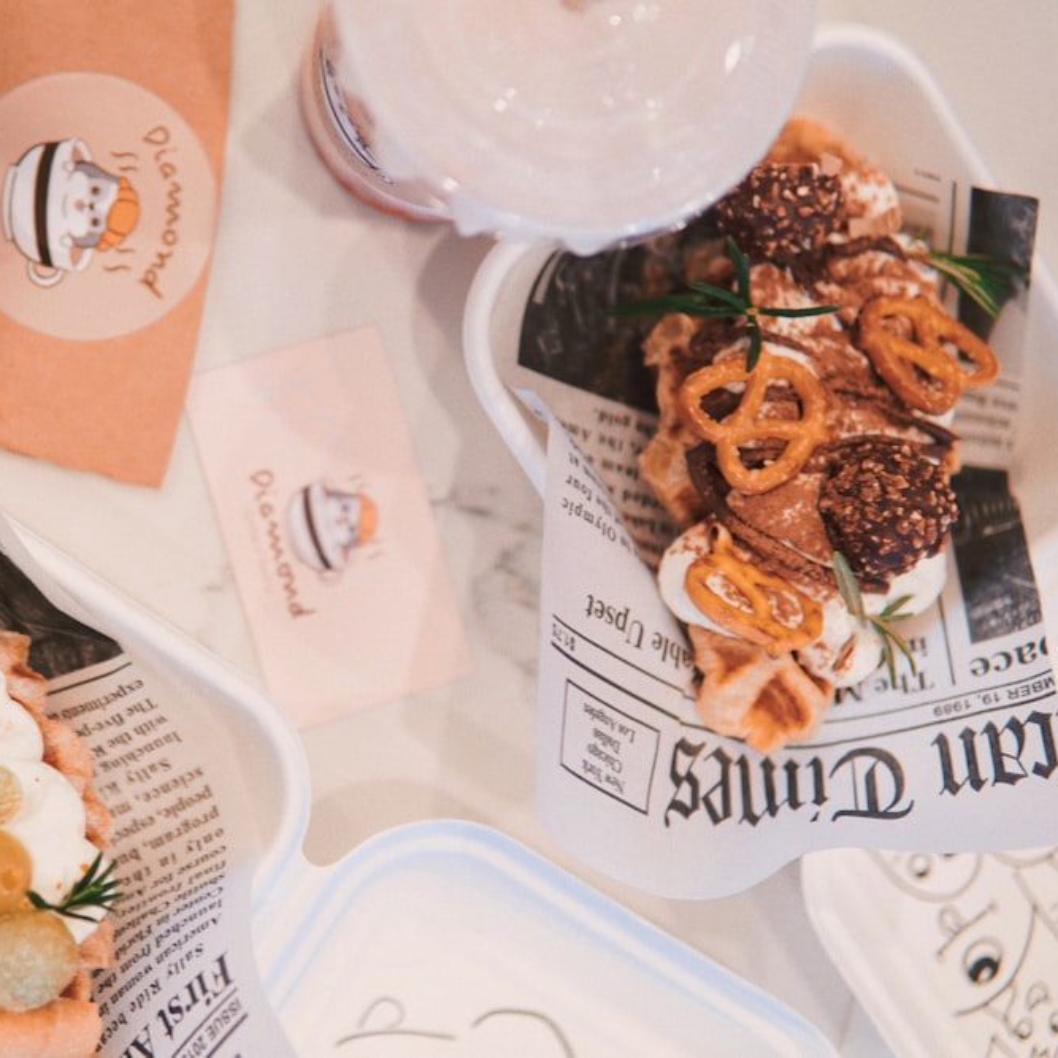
Does the pretzel at pixel (755, 417) measure wider than 2cm across?
1) Yes 2) No
Answer: 1) Yes
I wonder which is bigger, the green herb garnish at pixel (722, 303) or the pink printed card at pixel (329, 525).
1) the green herb garnish 2) the pink printed card
Answer: 2) the pink printed card
For the log: distance between the green herb garnish at pixel (722, 303) and the waffle piece at pixel (755, 692)?
1) 9.2cm 2) 4.4cm 3) 19.1cm
Answer: 1) 9.2cm
In the real world, how wide is the pink printed card at pixel (329, 525)?
1) 3.2cm 2) 5.0cm
Answer: 2) 5.0cm
the depth at the green herb garnish at pixel (722, 303)?
1) 29.7cm 2) 42.1cm
Answer: 2) 42.1cm
